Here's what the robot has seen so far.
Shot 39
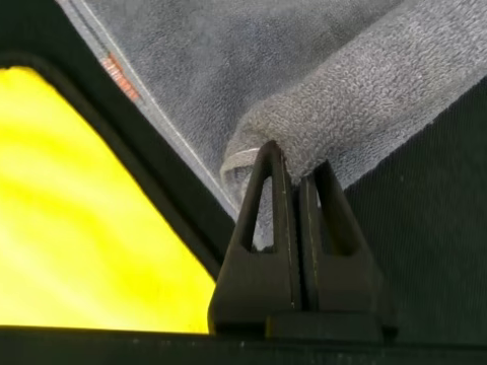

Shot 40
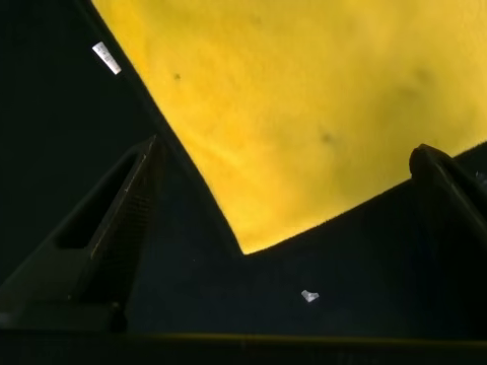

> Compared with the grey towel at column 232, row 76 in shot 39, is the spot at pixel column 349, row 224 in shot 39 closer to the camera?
yes
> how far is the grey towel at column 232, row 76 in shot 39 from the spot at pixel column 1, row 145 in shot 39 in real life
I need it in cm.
The segment joining the spot at pixel column 1, row 145 in shot 39 and the grey towel at column 232, row 76 in shot 39 has a length of 13.4 cm.
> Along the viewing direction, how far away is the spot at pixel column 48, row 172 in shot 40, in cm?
The estimated depth of the spot at pixel column 48, row 172 in shot 40 from the camera is 28.6 cm.
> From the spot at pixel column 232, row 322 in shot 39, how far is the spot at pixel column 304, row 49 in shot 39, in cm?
The distance of the spot at pixel column 232, row 322 in shot 39 from the spot at pixel column 304, row 49 in shot 39 is about 17.0 cm.
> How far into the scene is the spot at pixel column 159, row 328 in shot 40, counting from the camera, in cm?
Relative to the camera, the spot at pixel column 159, row 328 in shot 40 sits at a depth of 31.9 cm.
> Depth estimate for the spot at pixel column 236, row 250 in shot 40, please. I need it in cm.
From where the picture was taken, the spot at pixel column 236, row 250 in shot 40 is about 29.0 cm away.
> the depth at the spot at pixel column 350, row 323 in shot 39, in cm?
The camera is separated from the spot at pixel column 350, row 323 in shot 39 by 6.7 cm.
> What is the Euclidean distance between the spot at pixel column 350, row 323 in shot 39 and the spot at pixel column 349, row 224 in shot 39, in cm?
The direct distance between the spot at pixel column 350, row 323 in shot 39 and the spot at pixel column 349, row 224 in shot 39 works out to 3.1 cm.
